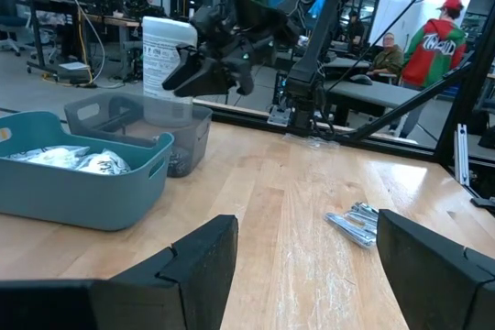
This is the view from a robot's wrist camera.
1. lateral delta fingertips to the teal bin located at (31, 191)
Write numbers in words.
left by twenty-six centimetres
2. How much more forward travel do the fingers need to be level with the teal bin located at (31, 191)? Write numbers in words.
seventeen centimetres
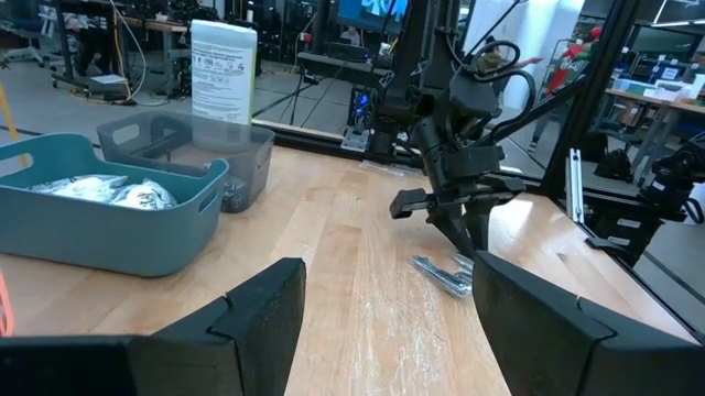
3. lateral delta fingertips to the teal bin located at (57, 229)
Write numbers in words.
left by twenty-six centimetres
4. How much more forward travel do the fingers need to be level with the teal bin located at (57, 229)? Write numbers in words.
seventeen centimetres
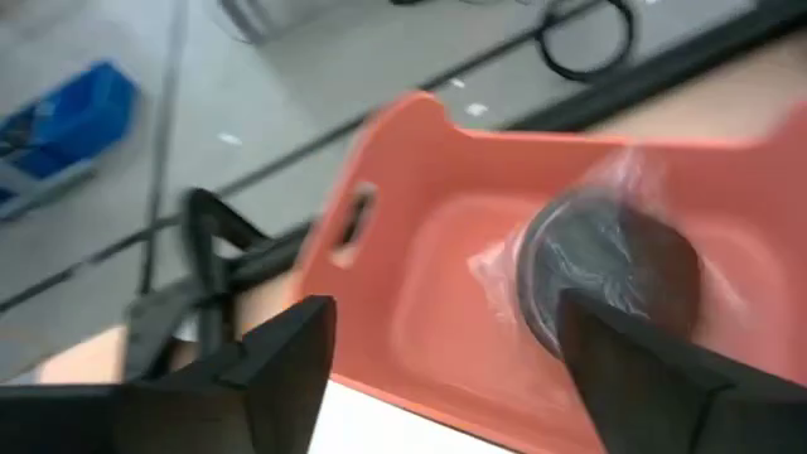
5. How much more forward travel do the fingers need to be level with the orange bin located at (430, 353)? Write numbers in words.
nine centimetres
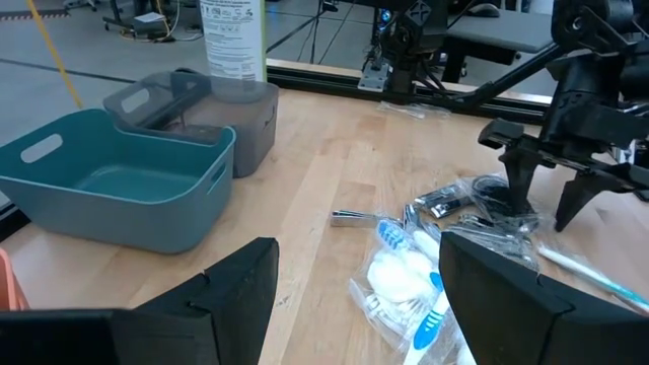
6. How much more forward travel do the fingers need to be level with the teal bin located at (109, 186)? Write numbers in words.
twenty-seven centimetres
